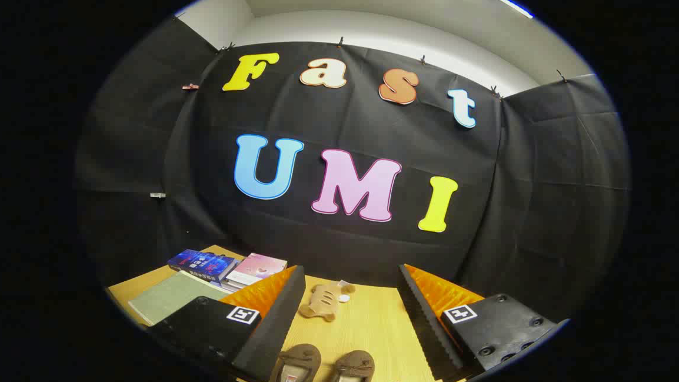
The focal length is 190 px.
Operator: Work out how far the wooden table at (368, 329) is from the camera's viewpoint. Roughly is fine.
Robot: approx. 43 centimeters
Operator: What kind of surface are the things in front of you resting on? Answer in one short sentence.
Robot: They are resting on a light wooden tabletop.
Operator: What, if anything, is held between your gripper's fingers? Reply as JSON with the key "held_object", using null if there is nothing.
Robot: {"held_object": null}
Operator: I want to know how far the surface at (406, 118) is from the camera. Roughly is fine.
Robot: approx. 81 centimeters
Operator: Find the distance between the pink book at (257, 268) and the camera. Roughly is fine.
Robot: approx. 60 centimeters
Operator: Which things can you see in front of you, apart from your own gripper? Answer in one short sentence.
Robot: I can see colourful letters on a black cloth, some books, a flat green item, a tan soft-looking object and a pair of brown shoes or slippers.
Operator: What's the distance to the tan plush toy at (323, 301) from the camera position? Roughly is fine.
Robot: approx. 51 centimeters
